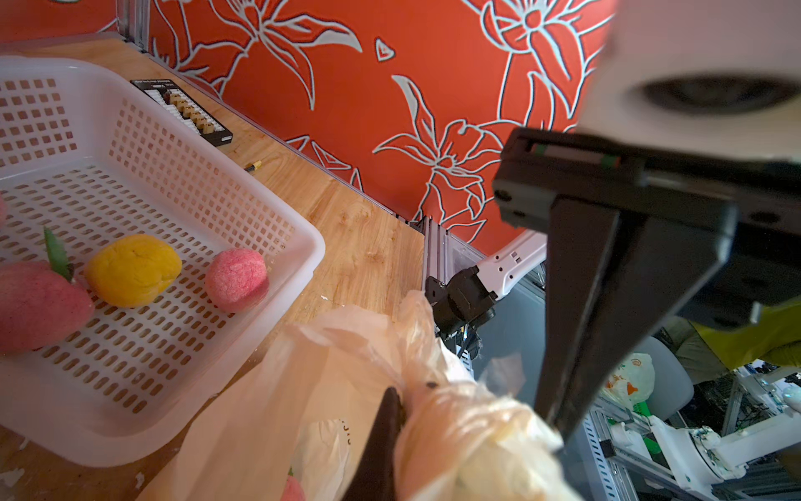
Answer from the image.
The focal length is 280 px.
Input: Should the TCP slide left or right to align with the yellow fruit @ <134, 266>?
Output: left
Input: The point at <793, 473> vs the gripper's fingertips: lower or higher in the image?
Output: lower
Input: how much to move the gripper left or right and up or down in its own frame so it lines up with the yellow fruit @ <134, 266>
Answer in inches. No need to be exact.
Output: left by 10 in; down by 2 in
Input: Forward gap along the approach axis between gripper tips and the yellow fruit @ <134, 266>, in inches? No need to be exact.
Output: around 7 in
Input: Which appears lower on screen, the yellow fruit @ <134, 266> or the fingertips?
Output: the fingertips
